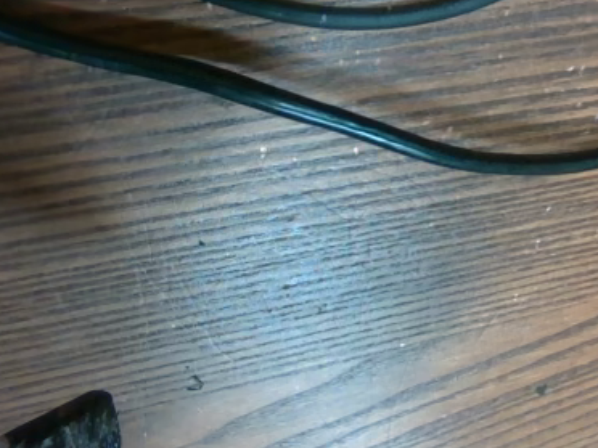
Query: How far away from the viewer does the spot at pixel (x=298, y=0) sit? In millimeters, please. Leave out the unit.
Result: 100
Query: How far away from the viewer does the spot at pixel (x=131, y=254) sit? In millimeters, please. Leave out the unit.
Result: 124
Query: How far away from the viewer does the spot at pixel (x=82, y=440) sit? In millimeters, please. Leave out the unit.
Result: 89
Query: How far away from the viewer does the spot at pixel (x=31, y=53) sit? In millimeters, please. Leave out the unit.
Result: 100
Query: How far away from the viewer does the spot at pixel (x=251, y=37) sit? In millimeters, please. Leave out the unit.
Result: 102
